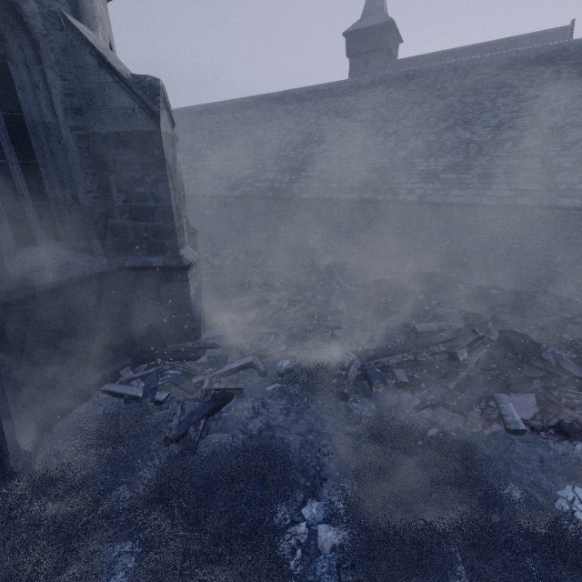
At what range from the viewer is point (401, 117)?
1414cm

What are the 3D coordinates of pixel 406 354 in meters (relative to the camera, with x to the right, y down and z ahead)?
(2.36, 1.29, 5.92)

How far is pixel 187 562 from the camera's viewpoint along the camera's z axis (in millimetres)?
2848

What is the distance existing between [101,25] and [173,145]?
228cm

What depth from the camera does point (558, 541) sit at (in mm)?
3127

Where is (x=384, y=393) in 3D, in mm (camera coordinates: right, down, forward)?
(1764, 1936, 5508)

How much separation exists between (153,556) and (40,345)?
11.9 ft

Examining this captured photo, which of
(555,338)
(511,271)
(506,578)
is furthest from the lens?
(511,271)

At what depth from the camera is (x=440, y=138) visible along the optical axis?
12.6 meters

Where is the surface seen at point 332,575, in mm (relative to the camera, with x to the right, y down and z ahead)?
(420, 2882, 2951)

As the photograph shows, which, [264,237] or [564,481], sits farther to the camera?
[264,237]

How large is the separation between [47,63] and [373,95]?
16.0 metres

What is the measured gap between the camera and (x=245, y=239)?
16797 mm

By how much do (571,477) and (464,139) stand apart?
12.5m

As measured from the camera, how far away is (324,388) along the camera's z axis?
5.52m

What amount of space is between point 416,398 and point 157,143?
6.44 m

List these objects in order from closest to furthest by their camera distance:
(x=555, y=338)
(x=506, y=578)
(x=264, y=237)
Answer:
(x=506, y=578) → (x=555, y=338) → (x=264, y=237)

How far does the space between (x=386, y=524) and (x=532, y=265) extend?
11199 millimetres

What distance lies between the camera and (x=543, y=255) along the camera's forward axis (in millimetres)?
10305

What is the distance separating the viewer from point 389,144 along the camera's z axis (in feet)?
44.4

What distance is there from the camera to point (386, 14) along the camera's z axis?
2441 cm

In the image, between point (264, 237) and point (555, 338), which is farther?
point (264, 237)
